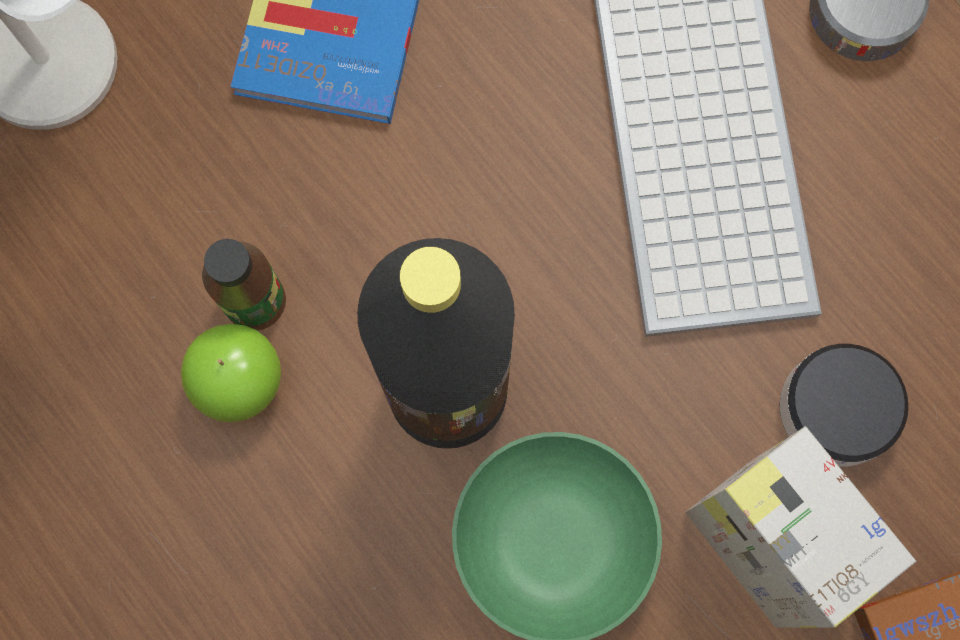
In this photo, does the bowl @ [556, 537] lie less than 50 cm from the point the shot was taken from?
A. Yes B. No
B. No
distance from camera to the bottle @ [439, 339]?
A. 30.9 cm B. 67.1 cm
B. 67.1 cm
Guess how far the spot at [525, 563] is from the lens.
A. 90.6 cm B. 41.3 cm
A. 90.6 cm
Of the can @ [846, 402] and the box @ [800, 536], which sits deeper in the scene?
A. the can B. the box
A. the can
